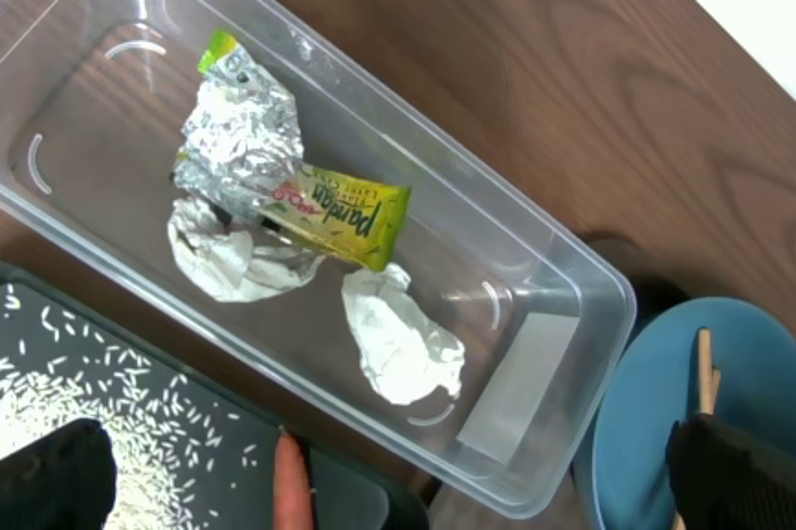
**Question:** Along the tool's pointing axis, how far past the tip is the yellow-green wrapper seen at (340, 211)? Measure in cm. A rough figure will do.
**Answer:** 22 centimeters.

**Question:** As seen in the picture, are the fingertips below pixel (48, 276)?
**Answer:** Yes.

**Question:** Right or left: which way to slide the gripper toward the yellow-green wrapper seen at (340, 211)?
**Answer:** Left.

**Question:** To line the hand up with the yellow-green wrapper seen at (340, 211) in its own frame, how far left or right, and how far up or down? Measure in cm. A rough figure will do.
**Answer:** Left: 3 centimeters / down: 6 centimeters.

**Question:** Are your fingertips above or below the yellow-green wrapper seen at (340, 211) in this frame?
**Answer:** Below.

